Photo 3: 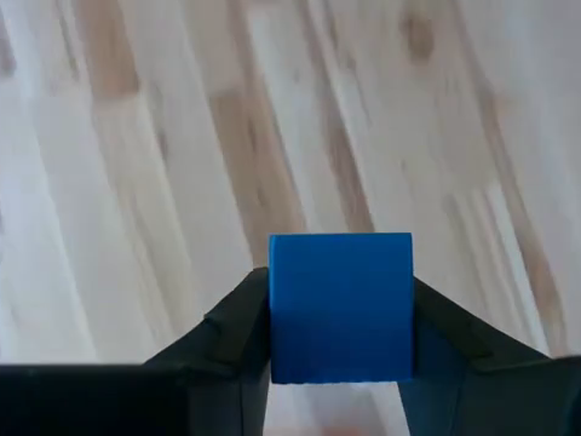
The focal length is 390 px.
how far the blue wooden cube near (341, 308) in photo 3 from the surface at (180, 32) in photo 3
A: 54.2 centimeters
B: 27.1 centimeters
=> B
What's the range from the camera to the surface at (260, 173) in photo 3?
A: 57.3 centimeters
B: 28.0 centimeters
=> B
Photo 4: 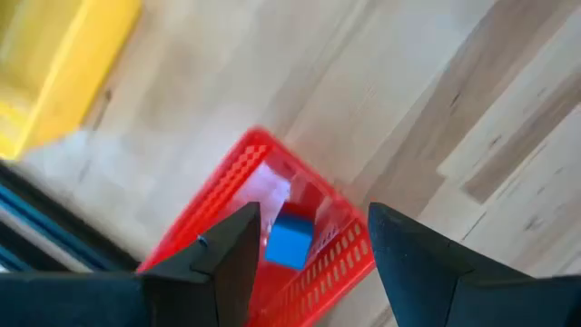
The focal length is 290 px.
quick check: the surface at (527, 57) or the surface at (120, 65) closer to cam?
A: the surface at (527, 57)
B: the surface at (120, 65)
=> A
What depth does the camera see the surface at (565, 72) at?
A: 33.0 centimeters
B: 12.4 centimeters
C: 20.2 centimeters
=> C
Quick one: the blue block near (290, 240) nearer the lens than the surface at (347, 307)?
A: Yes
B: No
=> A
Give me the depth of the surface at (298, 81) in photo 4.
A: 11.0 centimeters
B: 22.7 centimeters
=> B
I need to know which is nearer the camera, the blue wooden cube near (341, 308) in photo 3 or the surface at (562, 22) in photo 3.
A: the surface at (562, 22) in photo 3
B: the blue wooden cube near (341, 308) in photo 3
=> B
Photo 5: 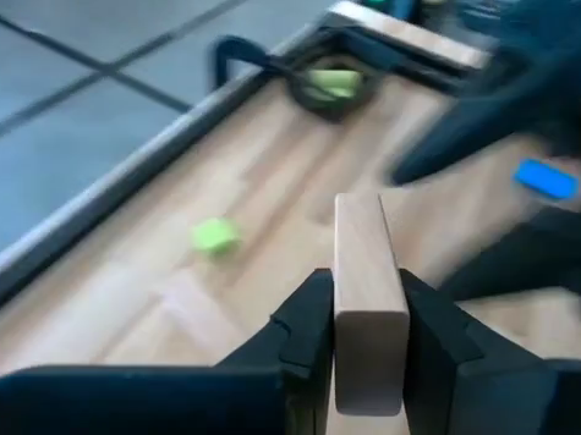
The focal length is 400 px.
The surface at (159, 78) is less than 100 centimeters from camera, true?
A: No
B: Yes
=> A
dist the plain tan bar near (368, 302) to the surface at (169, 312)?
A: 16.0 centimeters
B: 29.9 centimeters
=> B
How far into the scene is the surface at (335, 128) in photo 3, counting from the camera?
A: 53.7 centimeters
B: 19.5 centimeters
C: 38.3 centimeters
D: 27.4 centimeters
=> D
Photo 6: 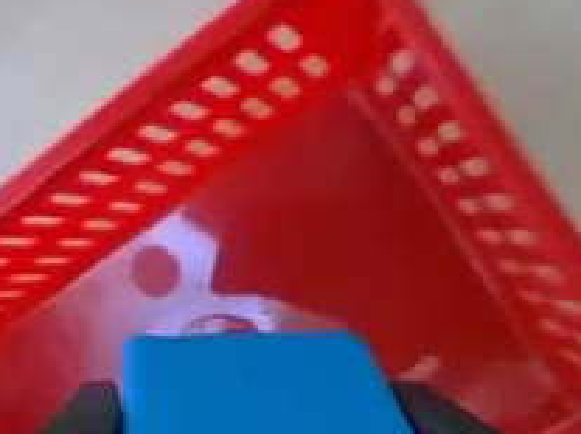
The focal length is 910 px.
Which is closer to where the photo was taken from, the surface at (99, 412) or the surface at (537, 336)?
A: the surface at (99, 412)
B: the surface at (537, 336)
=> A
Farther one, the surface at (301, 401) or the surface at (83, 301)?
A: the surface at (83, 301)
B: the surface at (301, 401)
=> A
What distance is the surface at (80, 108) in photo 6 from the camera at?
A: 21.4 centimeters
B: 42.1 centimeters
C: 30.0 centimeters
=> A
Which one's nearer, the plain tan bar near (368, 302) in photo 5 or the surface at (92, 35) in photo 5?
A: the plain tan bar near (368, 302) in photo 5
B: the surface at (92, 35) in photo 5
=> A
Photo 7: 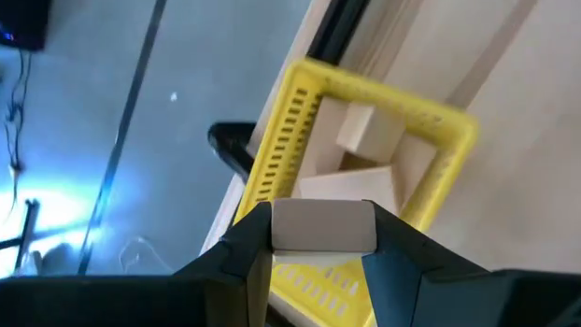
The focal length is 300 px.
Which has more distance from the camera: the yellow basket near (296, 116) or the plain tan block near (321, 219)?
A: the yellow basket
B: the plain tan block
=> A
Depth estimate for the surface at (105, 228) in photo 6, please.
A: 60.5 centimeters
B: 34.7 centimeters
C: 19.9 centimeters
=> C
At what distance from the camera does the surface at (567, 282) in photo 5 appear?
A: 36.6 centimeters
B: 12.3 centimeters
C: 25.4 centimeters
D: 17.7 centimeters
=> B
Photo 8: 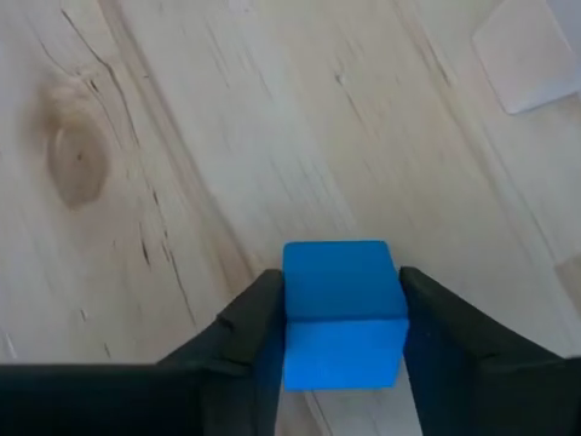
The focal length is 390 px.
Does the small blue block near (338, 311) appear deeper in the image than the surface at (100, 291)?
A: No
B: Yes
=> A
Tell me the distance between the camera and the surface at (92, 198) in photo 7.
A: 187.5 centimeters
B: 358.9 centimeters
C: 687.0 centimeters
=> A
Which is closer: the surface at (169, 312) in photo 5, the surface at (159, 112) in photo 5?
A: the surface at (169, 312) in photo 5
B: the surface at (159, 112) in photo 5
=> A
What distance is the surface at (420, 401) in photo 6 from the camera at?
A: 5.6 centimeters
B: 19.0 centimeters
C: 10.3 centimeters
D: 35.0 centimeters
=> C
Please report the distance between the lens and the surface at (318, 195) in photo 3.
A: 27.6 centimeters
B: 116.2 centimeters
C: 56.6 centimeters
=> A
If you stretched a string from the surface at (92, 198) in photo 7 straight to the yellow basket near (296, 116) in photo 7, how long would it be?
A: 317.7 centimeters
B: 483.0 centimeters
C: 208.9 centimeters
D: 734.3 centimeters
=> C
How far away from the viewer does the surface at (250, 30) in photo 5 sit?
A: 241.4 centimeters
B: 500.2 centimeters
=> A
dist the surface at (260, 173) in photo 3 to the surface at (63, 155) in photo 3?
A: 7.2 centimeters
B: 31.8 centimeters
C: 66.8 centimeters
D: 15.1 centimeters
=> D
